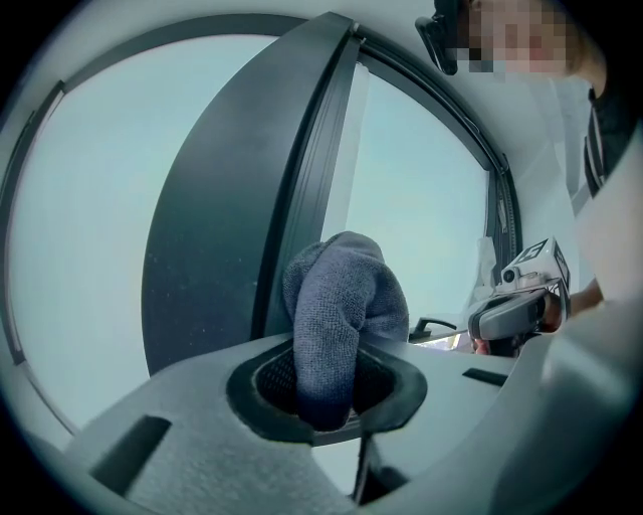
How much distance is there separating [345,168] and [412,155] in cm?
22.8

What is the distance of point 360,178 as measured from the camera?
30.8 cm

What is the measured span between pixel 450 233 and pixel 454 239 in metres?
0.035

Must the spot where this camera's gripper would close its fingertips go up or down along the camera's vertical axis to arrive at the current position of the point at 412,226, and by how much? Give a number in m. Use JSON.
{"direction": "up", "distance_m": 0.133}

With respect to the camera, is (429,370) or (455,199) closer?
(429,370)

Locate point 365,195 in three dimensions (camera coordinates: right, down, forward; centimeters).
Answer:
(9.6, -13.6, 31.6)

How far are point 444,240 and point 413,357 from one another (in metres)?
0.506

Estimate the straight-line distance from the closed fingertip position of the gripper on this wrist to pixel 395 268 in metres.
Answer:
0.309

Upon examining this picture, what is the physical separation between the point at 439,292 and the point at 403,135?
49.7 centimetres

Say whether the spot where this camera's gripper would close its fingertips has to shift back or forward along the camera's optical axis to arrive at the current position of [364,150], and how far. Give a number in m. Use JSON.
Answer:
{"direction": "forward", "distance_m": 0.192}

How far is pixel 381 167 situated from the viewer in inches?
12.54

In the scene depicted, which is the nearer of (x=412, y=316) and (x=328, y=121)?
(x=328, y=121)

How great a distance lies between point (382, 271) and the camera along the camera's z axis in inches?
3.69

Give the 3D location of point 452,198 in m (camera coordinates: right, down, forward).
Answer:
(0.443, -0.197, 0.401)

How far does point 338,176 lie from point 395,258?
0.774 feet

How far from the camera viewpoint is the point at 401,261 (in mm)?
364

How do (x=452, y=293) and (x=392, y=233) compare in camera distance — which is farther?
(x=452, y=293)

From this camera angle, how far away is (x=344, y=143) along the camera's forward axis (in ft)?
0.937

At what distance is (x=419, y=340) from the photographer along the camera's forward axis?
376 millimetres

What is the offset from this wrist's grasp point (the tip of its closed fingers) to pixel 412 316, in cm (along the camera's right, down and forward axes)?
(26.5, 12.6, 29.0)

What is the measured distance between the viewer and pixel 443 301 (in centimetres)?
43.9

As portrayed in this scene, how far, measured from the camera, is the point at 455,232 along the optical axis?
42.0 centimetres

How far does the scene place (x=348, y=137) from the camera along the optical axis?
286 mm

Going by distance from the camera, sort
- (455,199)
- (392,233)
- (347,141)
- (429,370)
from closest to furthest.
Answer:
1. (429,370)
2. (347,141)
3. (392,233)
4. (455,199)

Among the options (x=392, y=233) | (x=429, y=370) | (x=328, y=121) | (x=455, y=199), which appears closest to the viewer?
(x=429, y=370)

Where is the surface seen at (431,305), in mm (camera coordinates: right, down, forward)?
(359, 159, 422)

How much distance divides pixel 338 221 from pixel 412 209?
0.715 feet
